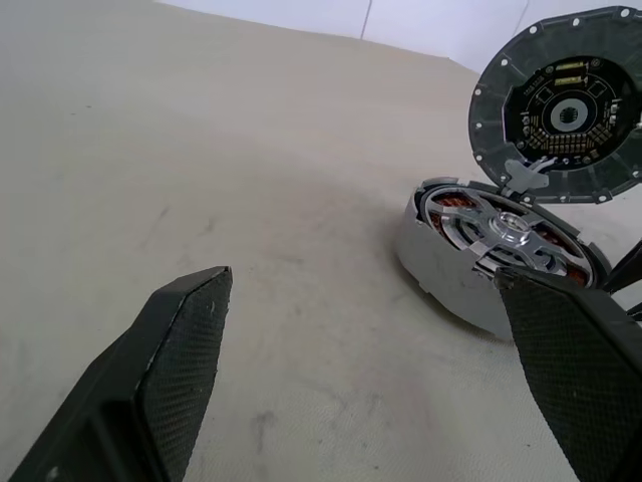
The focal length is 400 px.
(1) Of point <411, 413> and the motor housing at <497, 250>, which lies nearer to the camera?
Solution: point <411, 413>
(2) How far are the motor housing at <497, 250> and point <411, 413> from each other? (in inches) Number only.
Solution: 3.1
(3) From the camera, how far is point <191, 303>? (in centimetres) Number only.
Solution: 7.7
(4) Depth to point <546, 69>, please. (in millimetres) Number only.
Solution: 162
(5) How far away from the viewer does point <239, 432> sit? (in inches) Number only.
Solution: 4.2
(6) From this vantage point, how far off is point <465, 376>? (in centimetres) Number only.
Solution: 14.1
